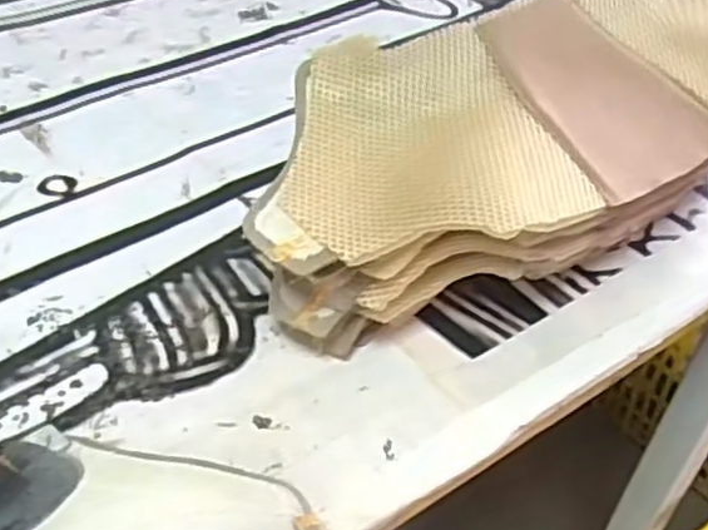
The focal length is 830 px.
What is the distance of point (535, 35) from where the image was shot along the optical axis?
0.419m

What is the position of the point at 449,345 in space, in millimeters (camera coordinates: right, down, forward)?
(45, 38, 389)

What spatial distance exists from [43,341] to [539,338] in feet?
0.764

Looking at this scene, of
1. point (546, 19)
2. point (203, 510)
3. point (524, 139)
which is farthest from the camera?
point (546, 19)

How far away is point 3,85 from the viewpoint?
539 mm

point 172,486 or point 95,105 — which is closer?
point 172,486

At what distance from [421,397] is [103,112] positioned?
0.961 feet

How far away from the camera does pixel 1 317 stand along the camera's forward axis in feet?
1.268

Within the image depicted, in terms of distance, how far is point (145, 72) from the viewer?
0.569m

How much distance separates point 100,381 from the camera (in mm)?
361

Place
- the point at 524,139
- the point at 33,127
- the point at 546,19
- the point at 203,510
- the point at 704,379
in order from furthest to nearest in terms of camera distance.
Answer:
the point at 704,379, the point at 33,127, the point at 546,19, the point at 524,139, the point at 203,510

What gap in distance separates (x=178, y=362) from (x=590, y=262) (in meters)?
0.218

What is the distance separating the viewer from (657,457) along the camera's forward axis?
73.3 centimetres

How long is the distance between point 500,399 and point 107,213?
23.4cm

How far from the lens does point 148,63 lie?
57.7cm

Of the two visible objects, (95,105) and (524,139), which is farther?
(95,105)

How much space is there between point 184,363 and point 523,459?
871mm

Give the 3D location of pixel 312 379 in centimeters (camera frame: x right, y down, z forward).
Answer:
(-1.8, 5.1, 36.7)

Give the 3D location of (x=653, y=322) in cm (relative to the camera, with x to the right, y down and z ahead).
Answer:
(14.9, 2.9, 41.3)

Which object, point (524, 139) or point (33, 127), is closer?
point (524, 139)

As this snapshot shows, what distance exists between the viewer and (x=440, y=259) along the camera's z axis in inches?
13.95

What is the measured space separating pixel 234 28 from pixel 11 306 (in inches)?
12.21

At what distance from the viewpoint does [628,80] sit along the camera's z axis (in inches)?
16.68
